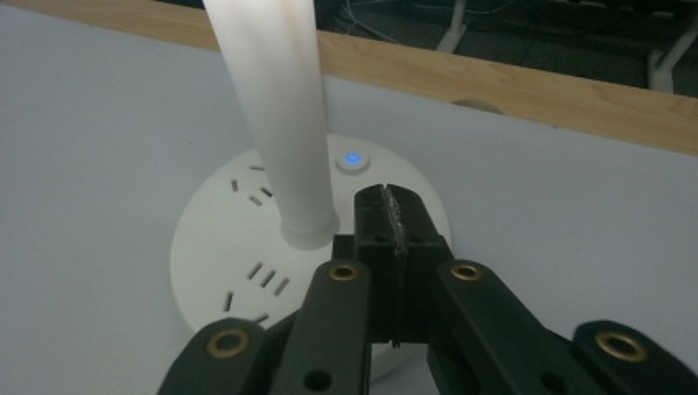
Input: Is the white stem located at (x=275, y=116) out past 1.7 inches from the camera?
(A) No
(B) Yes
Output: B
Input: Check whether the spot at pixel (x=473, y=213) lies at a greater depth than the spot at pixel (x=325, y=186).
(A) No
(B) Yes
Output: B
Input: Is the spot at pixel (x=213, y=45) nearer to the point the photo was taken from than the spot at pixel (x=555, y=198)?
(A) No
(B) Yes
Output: A
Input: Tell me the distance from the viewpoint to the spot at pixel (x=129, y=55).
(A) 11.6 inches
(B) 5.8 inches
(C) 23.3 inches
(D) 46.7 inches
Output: A
